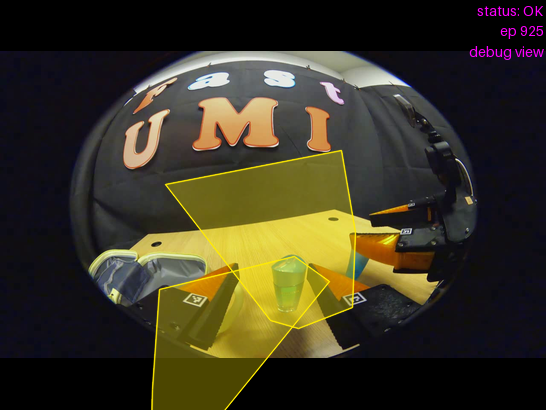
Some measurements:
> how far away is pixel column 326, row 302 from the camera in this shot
around 0.073 m
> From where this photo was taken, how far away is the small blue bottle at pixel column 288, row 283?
around 0.124 m
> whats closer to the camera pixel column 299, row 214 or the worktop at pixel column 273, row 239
the worktop at pixel column 273, row 239
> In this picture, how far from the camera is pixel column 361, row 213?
around 0.667 m
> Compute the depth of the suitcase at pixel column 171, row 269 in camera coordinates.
around 0.249 m
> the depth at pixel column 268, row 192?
around 0.627 m
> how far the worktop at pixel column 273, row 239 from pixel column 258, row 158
around 0.382 m
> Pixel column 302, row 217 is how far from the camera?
around 0.695 m
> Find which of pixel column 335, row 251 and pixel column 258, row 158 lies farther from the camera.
pixel column 258, row 158
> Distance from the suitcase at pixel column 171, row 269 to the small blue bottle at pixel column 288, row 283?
around 0.321 m
